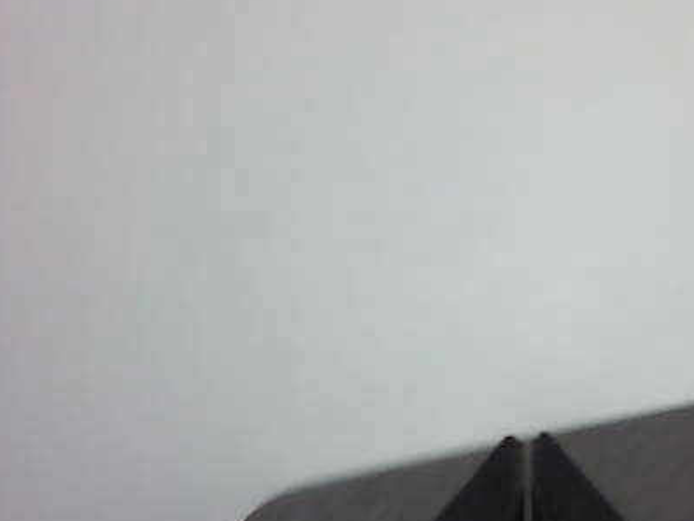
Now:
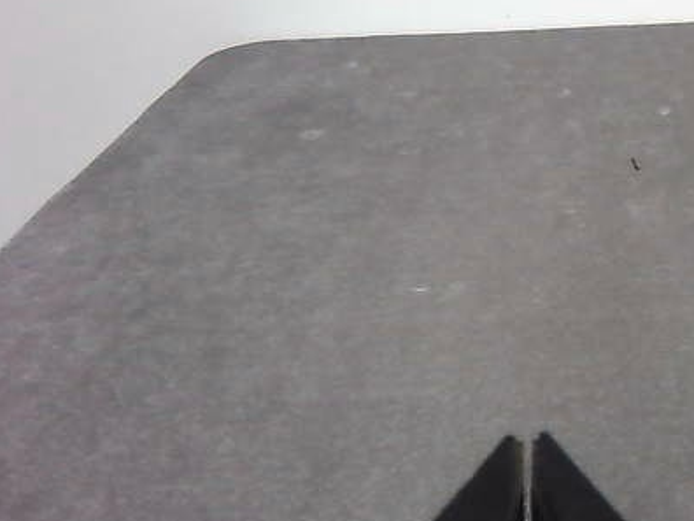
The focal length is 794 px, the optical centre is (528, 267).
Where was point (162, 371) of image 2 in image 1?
out of view
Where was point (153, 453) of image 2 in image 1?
out of view
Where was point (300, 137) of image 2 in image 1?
out of view
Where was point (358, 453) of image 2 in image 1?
out of view
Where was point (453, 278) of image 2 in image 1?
out of view
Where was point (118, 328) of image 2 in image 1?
out of view
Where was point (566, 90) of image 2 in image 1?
out of view
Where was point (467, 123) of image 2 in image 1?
out of view
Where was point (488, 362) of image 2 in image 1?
out of view
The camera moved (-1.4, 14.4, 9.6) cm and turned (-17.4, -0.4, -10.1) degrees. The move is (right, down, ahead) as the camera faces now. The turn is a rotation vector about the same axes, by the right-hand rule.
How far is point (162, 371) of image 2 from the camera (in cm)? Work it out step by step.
Match in image 1: out of view, so can't triangulate
Estimated depth ≈ 32.5 cm
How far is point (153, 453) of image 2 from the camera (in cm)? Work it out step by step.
Match in image 1: out of view, so can't triangulate
Estimated depth ≈ 28.7 cm
